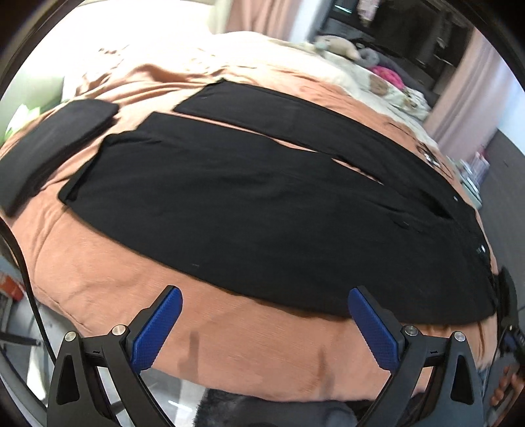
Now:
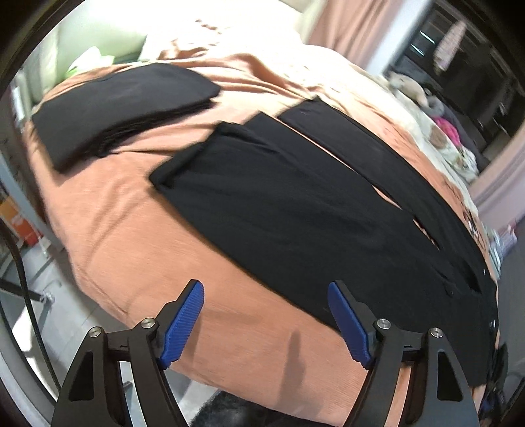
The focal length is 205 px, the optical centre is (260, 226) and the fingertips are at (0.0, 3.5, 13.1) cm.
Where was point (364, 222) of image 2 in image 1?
[254, 174]
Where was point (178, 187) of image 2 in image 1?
[78, 198]
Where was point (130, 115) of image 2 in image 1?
[47, 156]
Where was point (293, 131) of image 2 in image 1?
[187, 118]
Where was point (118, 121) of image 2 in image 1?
[40, 165]
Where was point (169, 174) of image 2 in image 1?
[70, 190]
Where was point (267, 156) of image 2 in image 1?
[153, 148]
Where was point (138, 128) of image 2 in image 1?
[55, 164]
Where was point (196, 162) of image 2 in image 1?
[90, 174]
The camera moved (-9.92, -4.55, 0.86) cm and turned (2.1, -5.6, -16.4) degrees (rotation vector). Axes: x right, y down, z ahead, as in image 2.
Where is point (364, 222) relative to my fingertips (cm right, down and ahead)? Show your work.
Same point in image 1: (254, 174)
Lens distortion: too large to triangulate
Estimated depth ≈ 24.5 cm
Right of the camera ≈ 13.6 cm
Down from the camera ≈ -0.5 cm
From the fingertips = (right, down, depth) - fingertips = (13.6, -0.5, 24.5) - (0.0, 3.5, 13.1) = (13.6, -4.0, 11.4) cm
Is that point where the fingertips would close? no
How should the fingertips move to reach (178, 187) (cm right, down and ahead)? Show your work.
Same point in image 1: (78, 198)
Lens distortion: too large to triangulate
Estimated depth ≈ 17.9 cm
Right of the camera ≈ -7.8 cm
Down from the camera ≈ -3.7 cm
From the fingertips = (right, down, depth) - fingertips = (-7.8, -3.7, 17.9) - (0.0, 3.5, 13.1) = (-7.8, -7.2, 4.8) cm
Is that point where the fingertips would close? no
